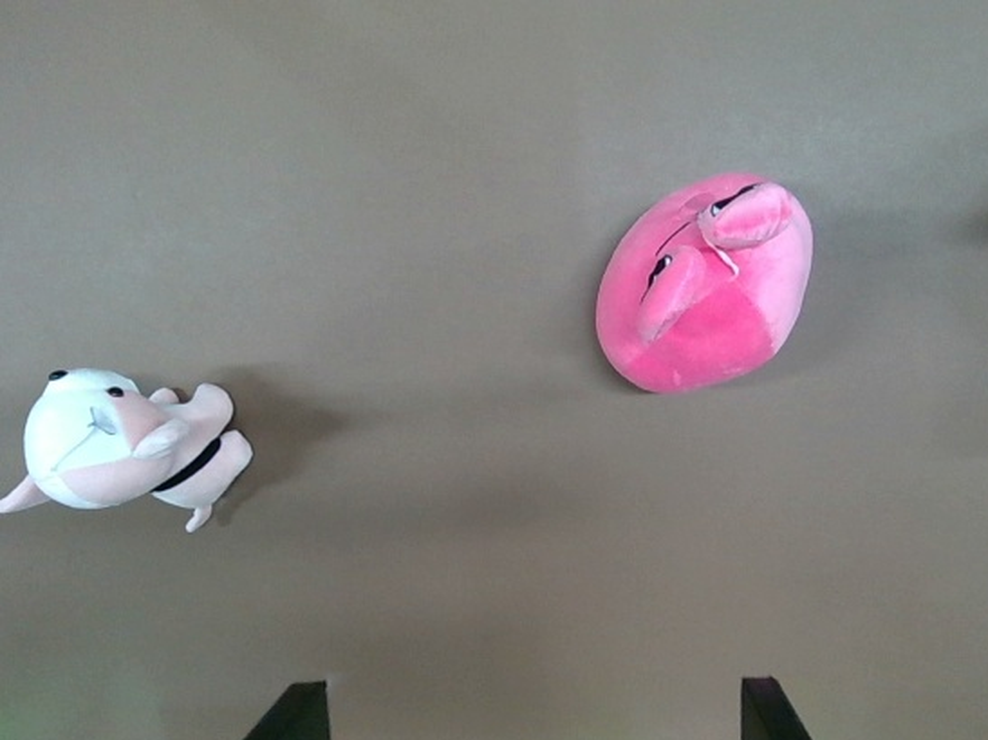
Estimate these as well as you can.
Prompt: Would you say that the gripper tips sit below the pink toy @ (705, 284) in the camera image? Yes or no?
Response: Yes.

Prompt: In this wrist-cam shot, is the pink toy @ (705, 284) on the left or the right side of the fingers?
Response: I'd say right.

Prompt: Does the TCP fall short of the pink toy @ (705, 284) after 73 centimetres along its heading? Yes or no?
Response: no

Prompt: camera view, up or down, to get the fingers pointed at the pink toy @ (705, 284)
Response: Up in the wrist-cam view.

